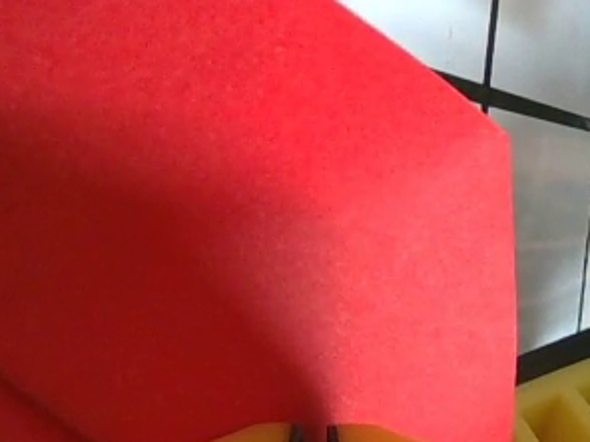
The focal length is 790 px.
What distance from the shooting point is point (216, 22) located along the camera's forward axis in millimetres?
74

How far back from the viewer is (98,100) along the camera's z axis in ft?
0.223

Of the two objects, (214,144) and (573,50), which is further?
(573,50)

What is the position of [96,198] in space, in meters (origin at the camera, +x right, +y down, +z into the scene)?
(-0.018, -0.002, 0.070)

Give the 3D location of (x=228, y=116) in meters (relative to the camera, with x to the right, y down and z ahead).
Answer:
(-0.006, -0.010, 0.076)

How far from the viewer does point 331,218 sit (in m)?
0.086

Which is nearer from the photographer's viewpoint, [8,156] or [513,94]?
[8,156]

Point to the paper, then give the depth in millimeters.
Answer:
(68, 88), 66 millimeters

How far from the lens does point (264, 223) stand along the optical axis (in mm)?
82

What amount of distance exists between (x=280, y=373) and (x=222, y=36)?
0.125ft

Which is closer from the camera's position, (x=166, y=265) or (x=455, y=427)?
(x=166, y=265)

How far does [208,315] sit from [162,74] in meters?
0.025

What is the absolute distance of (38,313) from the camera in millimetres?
71

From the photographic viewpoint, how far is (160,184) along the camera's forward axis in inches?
2.91

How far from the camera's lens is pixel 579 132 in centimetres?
22.3

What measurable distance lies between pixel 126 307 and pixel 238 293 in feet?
0.040

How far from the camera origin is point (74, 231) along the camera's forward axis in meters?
0.070
